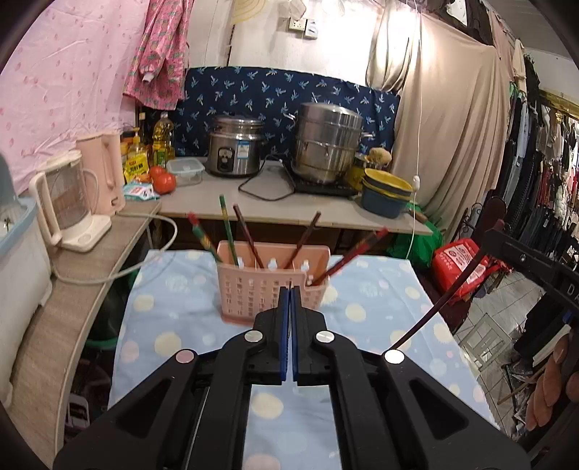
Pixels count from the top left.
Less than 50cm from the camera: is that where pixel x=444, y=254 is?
No.
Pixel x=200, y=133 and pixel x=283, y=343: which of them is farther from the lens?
Pixel x=200, y=133.
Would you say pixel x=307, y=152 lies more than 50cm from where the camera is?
Yes.
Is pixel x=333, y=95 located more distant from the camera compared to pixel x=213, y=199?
Yes.
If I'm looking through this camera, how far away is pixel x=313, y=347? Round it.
Approx. 7cm.
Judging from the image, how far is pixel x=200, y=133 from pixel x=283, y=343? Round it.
Approx. 124cm.
